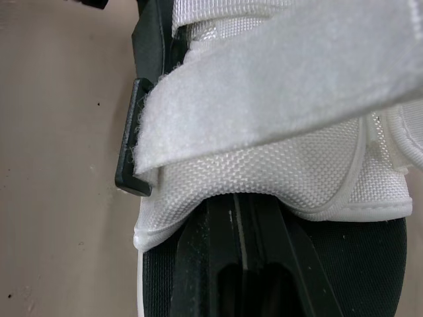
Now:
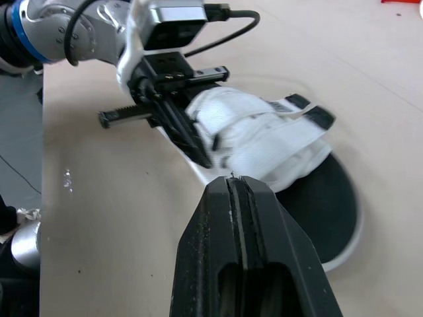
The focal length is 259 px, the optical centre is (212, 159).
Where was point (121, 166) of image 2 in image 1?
[55, 68]
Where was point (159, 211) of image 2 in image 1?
[70, 173]
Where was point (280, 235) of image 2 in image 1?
on the gripper
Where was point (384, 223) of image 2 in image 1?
out of view
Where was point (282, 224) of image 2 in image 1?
on the gripper
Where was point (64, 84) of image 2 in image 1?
out of view
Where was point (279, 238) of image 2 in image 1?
on the gripper
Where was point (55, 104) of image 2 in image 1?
out of view
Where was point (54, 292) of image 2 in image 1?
out of view
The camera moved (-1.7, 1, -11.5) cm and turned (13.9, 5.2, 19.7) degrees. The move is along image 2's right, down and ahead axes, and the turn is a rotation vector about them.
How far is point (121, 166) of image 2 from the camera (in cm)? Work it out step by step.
In image 1: (55, 68)
Lens distortion: small
With the camera's turn undone = (55, 68) rotated by (-13.9, -5.2, -19.7) degrees = (15, 193)
Shift in x = 15 - 121 = -106 px
Pixels from centre = 15 - 212 = -197 px
Depth = (focal length × move right - pixels from centre × move ahead) / shift = (259 × (-1.7) - (-197) × (-11.5)) / (-106) = (-440.3 - 2265.5) / (-106) = -2705.8 / (-106) = 25.5 cm
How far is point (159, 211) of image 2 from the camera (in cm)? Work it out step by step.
In image 1: (70, 173)
Lens distortion: small
With the camera's turn undone = (70, 173) rotated by (-13.9, -5.2, -19.7) degrees = (53, 299)
Shift in x = 53 - 159 = -106 px
Pixels from centre = 53 - 212 = -159 px
Depth = (focal length × move right - pixels from centre × move ahead) / shift = (259 × (-1.7) - (-159) × (-11.5)) / (-106) = (-440.3 - 1828.5) / (-106) = -2268.8 / (-106) = 21.4 cm
